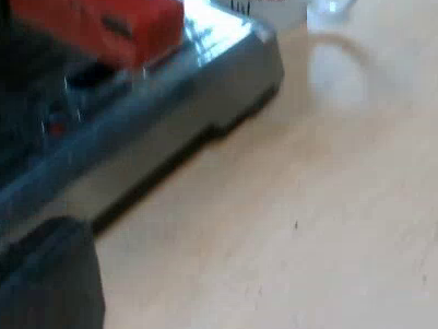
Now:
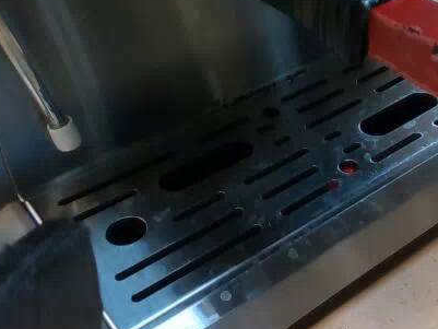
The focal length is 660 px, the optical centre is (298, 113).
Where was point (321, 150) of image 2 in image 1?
[24, 113]
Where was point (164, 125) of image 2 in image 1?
out of view
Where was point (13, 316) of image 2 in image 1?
on the gripper
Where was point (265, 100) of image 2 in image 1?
out of view
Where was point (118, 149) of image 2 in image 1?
out of view
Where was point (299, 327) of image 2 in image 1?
hidden
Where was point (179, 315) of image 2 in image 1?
out of view
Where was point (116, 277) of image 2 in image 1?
out of view
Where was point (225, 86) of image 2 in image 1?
out of view
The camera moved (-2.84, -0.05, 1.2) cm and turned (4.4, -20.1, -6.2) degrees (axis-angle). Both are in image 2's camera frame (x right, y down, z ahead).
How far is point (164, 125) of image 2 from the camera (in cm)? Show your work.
In image 1: out of view, so can't triangulate
Depth by eye ~ 37.7 cm
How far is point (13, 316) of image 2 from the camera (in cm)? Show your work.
In image 1: it moves with the camera, so can't triangulate
Depth by eye ~ 9.2 cm
